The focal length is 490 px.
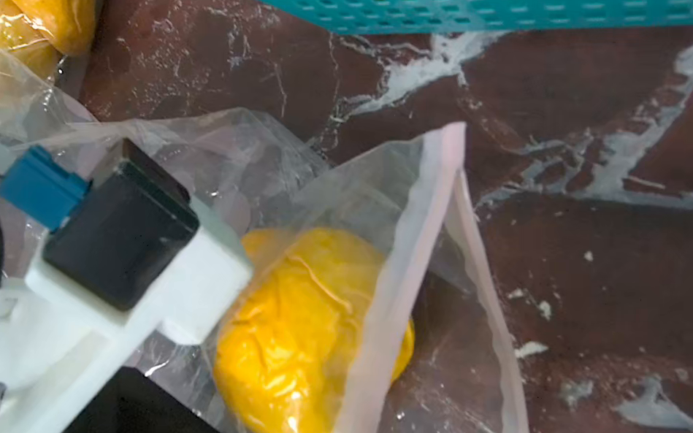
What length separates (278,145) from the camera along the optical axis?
0.783 ft

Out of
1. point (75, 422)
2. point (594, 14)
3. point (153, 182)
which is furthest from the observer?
point (594, 14)

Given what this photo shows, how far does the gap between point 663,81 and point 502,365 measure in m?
0.104

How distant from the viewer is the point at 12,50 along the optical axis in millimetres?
292

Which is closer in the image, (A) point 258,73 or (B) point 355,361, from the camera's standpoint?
(B) point 355,361

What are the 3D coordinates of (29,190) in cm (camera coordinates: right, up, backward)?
(-7.6, 0.6, -11.1)

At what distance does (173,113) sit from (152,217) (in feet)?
0.587

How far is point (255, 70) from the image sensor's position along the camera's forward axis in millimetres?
256

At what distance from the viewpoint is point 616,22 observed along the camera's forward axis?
17.3 centimetres

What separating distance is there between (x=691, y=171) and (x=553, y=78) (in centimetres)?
5.2

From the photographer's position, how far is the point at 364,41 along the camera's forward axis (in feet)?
0.753

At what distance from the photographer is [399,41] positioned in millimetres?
221

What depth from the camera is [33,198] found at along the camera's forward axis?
0.111 meters

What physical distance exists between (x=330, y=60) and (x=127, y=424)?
0.554 feet

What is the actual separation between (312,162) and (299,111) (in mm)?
27

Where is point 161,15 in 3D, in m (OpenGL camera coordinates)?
(-0.118, 0.119, -0.301)

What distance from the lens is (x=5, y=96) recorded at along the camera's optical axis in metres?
0.303

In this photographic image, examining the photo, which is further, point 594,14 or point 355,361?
point 594,14

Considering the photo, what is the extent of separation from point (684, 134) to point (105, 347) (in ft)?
0.605

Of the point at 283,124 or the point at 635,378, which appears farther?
the point at 283,124

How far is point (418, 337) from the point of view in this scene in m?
0.193

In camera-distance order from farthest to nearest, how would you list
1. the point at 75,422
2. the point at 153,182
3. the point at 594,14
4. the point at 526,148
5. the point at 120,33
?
the point at 120,33
the point at 526,148
the point at 594,14
the point at 75,422
the point at 153,182

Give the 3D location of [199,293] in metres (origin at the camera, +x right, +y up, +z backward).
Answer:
(-0.040, -0.019, -0.128)
